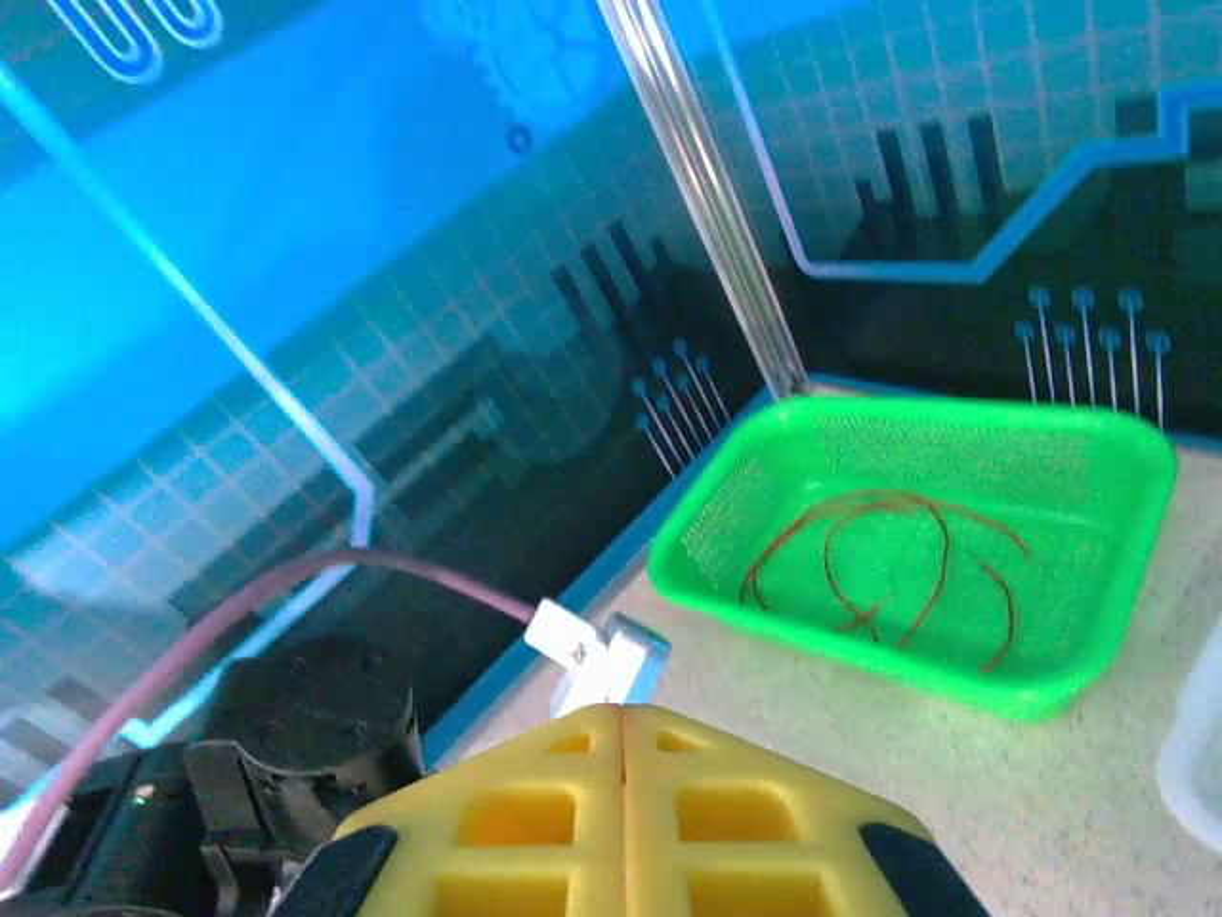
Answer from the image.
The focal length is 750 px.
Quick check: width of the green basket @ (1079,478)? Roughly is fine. 0.37 m
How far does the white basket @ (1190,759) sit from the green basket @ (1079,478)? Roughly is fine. 0.28 m
